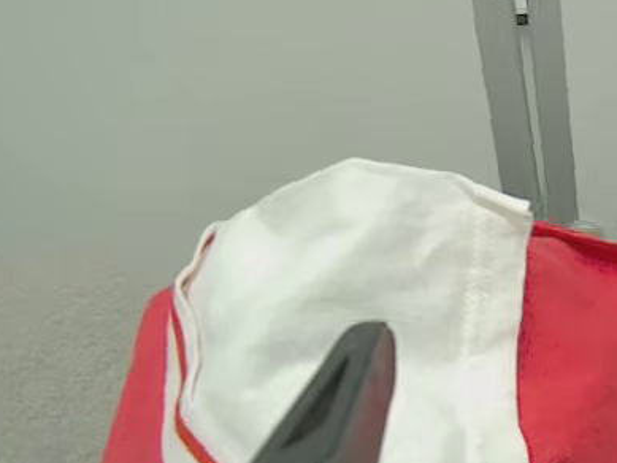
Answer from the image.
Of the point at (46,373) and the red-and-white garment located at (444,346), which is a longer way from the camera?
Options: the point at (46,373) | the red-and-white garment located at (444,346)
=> the point at (46,373)
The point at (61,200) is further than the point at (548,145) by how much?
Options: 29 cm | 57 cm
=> 29 cm
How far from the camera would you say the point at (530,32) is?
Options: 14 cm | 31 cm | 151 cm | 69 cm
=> 69 cm
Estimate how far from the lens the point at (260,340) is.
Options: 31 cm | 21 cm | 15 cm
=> 21 cm
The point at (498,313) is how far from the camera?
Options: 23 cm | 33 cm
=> 23 cm
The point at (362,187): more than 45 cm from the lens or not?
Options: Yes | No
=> No
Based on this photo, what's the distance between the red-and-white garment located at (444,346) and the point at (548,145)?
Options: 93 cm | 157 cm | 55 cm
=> 55 cm
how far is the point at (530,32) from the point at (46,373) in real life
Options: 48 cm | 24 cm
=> 48 cm
